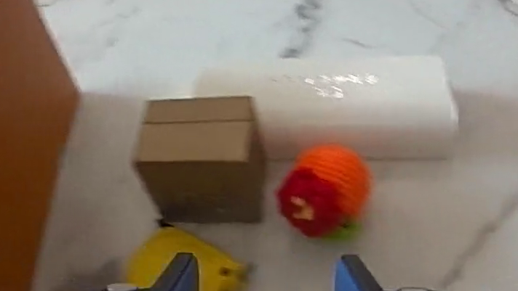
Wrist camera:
Q: Estimate the offset from the camera to the orange-red knitted toy in inches, expressed along x right, y up, z backward.
A: 1.0, -1.1, -10.3
